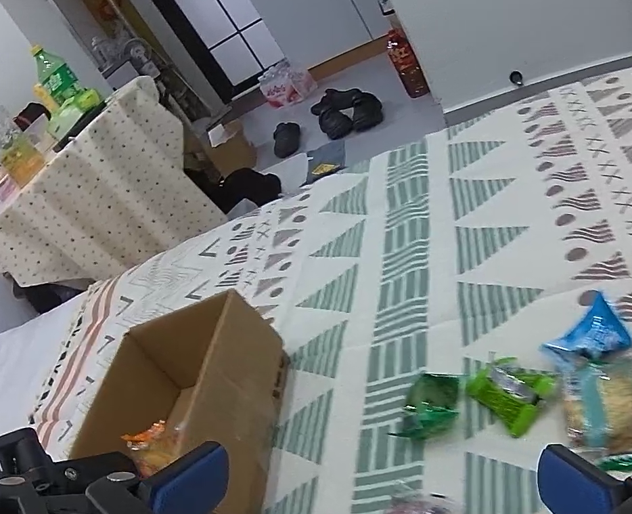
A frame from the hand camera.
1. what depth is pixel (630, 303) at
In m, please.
I'd say 0.312 m.
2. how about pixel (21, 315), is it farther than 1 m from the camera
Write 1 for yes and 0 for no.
1
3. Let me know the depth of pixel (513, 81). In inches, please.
About 57.4 in.
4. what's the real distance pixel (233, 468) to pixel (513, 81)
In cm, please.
The distance is about 149.7 cm.
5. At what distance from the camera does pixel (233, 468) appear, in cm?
Looks like 33.6 cm.
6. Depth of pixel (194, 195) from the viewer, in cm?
111.9 cm.
